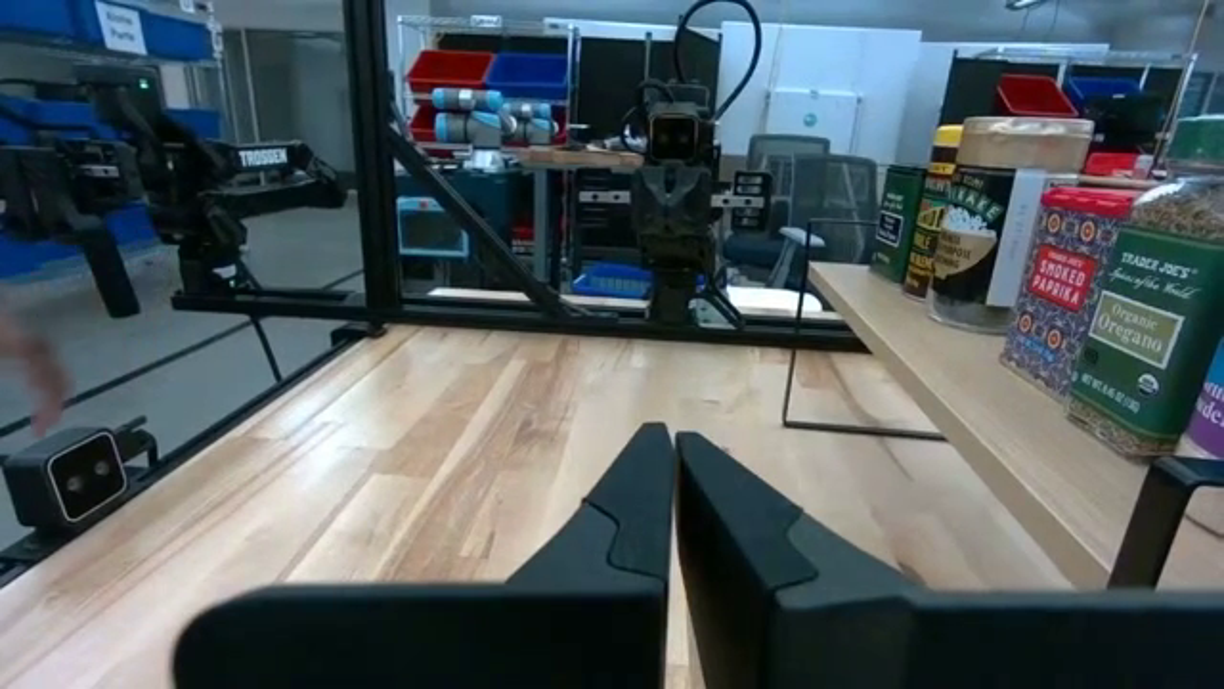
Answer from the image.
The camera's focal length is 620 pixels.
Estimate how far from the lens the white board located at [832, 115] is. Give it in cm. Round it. 437 cm
